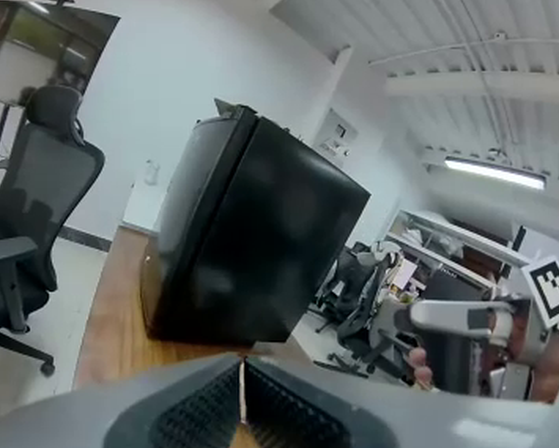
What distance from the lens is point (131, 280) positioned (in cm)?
55.9

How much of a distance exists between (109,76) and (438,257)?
13.428ft

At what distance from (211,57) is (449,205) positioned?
4214 millimetres

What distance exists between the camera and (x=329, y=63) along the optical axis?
2.325 metres

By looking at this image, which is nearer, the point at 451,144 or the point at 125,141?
the point at 125,141

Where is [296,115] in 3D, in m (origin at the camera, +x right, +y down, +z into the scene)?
(0.190, -1.073, 2.299)

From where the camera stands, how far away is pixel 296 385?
78 millimetres

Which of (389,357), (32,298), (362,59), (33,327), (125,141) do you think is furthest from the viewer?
(362,59)

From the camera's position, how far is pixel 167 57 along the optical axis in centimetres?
158.9

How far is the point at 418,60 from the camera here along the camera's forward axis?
1.971 meters

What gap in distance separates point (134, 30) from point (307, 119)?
1.763 meters

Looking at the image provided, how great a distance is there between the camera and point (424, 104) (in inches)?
100.34

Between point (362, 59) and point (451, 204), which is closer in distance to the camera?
point (362, 59)

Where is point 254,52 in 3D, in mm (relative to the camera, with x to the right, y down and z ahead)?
(-181, -1553, 1916)

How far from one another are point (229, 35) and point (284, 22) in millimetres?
604

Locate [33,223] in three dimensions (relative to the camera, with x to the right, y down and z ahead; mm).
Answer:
(-866, -18, 584)

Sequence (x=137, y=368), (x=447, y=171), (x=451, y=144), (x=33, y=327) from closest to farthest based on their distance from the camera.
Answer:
(x=137, y=368), (x=33, y=327), (x=451, y=144), (x=447, y=171)

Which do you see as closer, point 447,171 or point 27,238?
point 27,238

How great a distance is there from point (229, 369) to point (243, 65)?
92.68 inches

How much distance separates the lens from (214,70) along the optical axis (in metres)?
1.805

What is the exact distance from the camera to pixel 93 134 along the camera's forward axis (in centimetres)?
149.3

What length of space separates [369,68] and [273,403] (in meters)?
3.070

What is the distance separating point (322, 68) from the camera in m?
2.291
